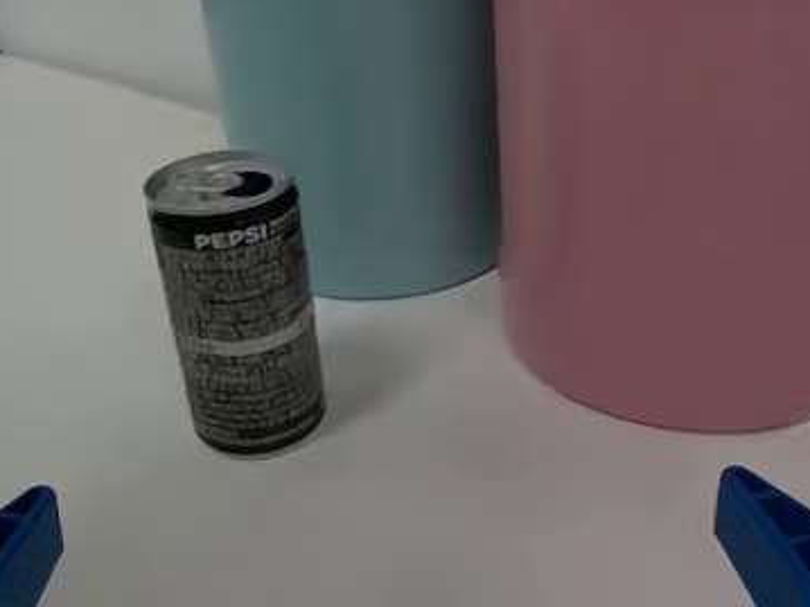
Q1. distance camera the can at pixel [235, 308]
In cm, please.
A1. 29.9cm.

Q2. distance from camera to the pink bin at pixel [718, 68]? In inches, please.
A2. It's about 10.1in away.

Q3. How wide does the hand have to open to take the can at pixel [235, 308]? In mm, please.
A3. Around 50mm, I'd say.

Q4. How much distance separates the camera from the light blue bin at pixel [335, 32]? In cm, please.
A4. Looks like 36.5cm.

